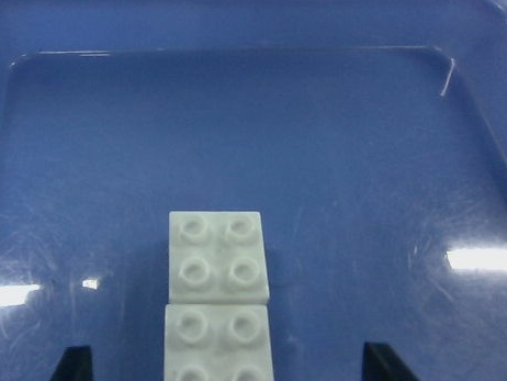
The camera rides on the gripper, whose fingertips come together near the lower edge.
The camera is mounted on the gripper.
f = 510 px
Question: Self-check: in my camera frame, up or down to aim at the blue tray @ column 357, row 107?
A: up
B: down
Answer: A: up

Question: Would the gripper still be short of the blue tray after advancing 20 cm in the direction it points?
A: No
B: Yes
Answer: A: No

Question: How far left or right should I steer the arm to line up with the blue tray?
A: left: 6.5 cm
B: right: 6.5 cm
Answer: B: right: 6.5 cm

